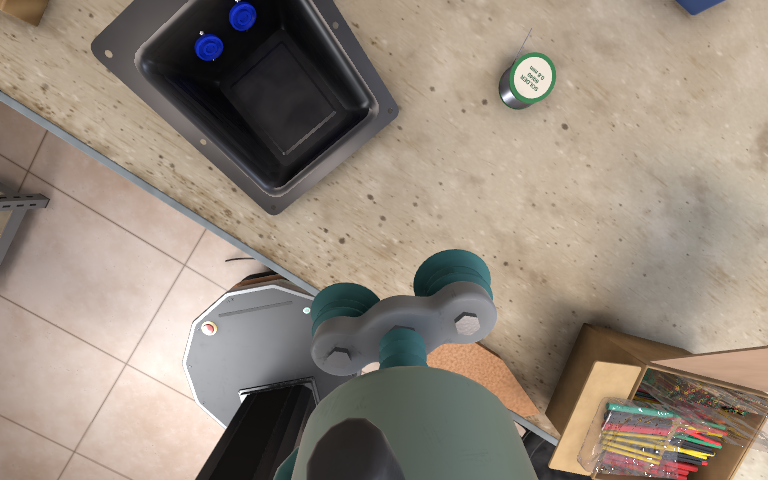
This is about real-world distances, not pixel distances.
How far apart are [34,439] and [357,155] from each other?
1.943 meters

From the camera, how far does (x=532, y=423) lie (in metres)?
0.469

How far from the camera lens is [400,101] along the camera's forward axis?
14.75 inches

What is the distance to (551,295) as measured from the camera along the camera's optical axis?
0.427m

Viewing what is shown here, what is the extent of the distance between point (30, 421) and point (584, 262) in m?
2.077

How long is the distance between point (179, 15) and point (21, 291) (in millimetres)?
1538

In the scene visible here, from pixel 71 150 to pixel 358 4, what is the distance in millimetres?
1283

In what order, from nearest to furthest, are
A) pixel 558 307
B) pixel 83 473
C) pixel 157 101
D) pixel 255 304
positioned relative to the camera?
pixel 157 101, pixel 558 307, pixel 255 304, pixel 83 473

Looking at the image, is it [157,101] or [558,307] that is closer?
[157,101]

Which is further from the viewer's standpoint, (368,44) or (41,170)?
(41,170)

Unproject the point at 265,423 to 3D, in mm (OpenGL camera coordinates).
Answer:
(-319, -494, -804)

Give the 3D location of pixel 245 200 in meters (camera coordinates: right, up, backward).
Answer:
(-0.182, 0.052, -0.393)

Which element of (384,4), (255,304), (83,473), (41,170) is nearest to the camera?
(384,4)

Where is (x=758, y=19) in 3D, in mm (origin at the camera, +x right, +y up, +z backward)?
(459, 270, -366)

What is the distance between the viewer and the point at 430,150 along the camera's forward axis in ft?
1.268

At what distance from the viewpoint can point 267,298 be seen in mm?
906

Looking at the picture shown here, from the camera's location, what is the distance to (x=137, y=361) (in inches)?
47.62

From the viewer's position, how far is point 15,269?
1129 millimetres

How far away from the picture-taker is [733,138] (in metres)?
0.392

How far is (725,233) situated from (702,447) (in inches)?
11.06

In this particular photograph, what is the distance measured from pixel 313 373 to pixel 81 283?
987 mm

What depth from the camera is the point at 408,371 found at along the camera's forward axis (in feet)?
0.205

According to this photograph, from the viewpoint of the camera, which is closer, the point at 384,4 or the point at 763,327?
the point at 384,4
